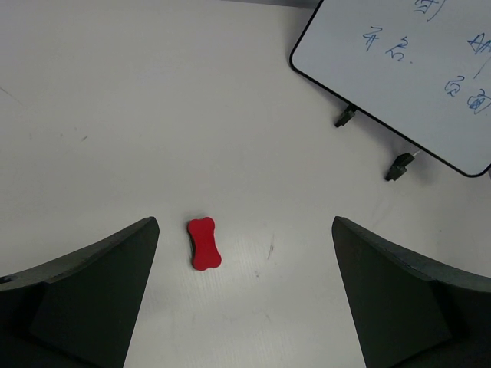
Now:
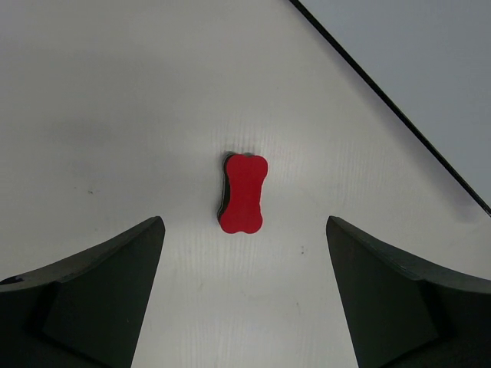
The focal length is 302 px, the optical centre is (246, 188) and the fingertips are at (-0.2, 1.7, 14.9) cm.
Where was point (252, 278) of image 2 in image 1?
[227, 303]
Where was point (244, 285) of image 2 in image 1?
[223, 309]
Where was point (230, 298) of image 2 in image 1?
[217, 322]
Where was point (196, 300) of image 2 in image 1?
[192, 330]
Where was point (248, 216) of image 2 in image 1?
[210, 256]
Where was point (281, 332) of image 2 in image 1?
[262, 341]
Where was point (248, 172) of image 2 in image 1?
[202, 227]
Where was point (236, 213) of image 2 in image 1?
[202, 256]
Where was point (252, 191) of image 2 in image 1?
[208, 239]
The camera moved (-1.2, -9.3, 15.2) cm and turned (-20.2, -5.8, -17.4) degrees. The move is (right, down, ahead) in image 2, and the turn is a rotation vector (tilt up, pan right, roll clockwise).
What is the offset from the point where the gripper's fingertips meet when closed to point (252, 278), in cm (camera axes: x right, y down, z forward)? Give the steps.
Same point in image 1: (227, 303)
Lens distortion: small
With the camera's turn undone = (227, 303) rotated by (20.2, 5.8, 17.4) degrees = (242, 187)
Parallax in y = 187 - 278 = -91 px
Pixels from centre = 187 - 188 = -1 px
Depth = (focal length * move down - pixels from centre * move ahead) / parallax = (302 * (-9.3) - (-1) * 15.2) / (-91) = (-2808.6 - (-15.2)) / (-91) = -2793.4 / (-91) = 30.7 cm
Right of the camera = (x - centre x) * depth / focal length = (252 - 246) * 30.7 / 302 = 0.6 cm
Down from the camera = (y - centre y) * depth / focal length = (278 - 188) * 30.7 / 302 = 9.1 cm
Offset = (right, down, depth) - fingertips = (0.6, 9.1, 30.7) - (-0.2, 1.7, 14.9) = (0.8, 7.4, 15.8) cm
Between the fingers? no
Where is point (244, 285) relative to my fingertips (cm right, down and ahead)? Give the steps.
Same point in image 1: (223, 309)
Lens distortion: small
With the camera's turn undone = (223, 309) rotated by (20.2, 5.8, 17.4) degrees = (237, 191)
Parallax in y = 191 - 285 = -94 px
Pixels from centre = 191 - 188 = 3 px
Depth = (focal length * move down - pixels from centre * move ahead) / parallax = (302 * (-9.3) - 3 * 15.2) / (-94) = (-2808.6 - 45.6) / (-94) = -2854.2 / (-94) = 30.4 cm
Right of the camera = (x - centre x) * depth / focal length = (244 - 246) * 30.4 / 302 = -0.2 cm
Down from the camera = (y - centre y) * depth / focal length = (285 - 188) * 30.4 / 302 = 9.8 cm
Offset = (right, down, depth) - fingertips = (-0.2, 9.8, 30.4) - (-0.2, 1.7, 14.9) = (0.0, 8.1, 15.5) cm
Between the fingers? no
